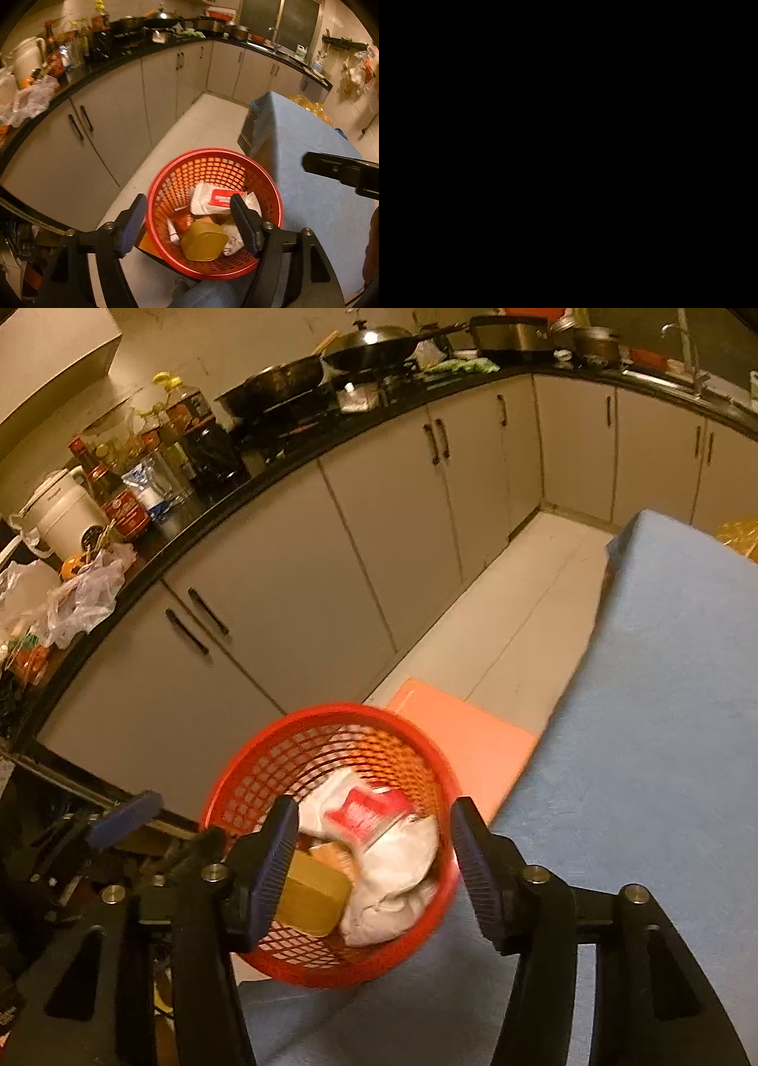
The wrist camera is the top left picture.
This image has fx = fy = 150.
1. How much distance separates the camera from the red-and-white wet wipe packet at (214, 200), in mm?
238 millimetres
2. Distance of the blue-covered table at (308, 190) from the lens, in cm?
22.3 centimetres
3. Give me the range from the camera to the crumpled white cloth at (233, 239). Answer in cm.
20.3 centimetres
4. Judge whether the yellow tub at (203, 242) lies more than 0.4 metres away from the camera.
no
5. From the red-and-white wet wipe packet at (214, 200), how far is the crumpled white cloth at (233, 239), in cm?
7.6 centimetres
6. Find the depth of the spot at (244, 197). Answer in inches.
9.1 inches
